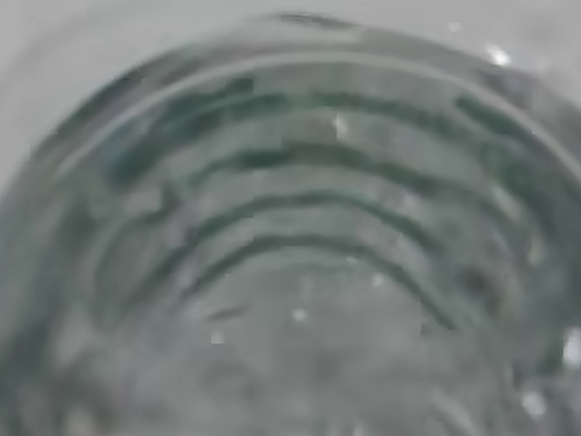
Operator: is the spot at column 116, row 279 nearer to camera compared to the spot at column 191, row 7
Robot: Yes.
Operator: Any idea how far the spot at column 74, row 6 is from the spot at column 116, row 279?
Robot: 12.9 cm.
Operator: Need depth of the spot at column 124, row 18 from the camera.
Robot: 27.4 cm.
